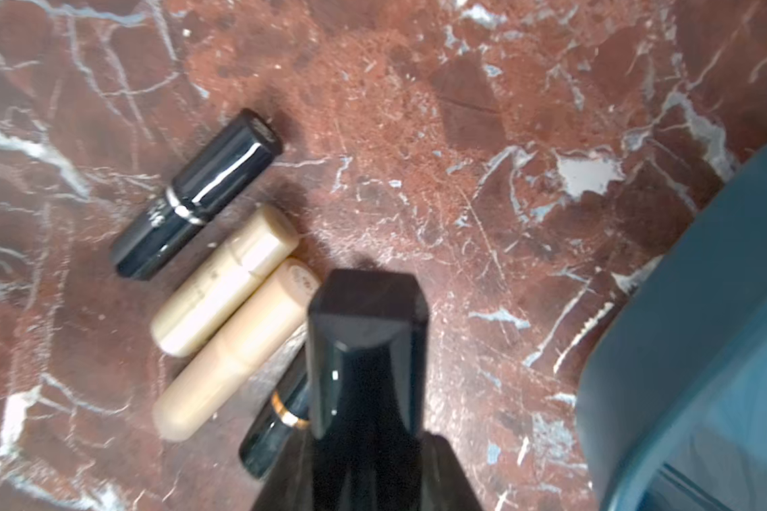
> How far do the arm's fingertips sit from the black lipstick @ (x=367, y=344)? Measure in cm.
4.0 centimeters.
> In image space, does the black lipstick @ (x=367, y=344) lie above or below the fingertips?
Above.
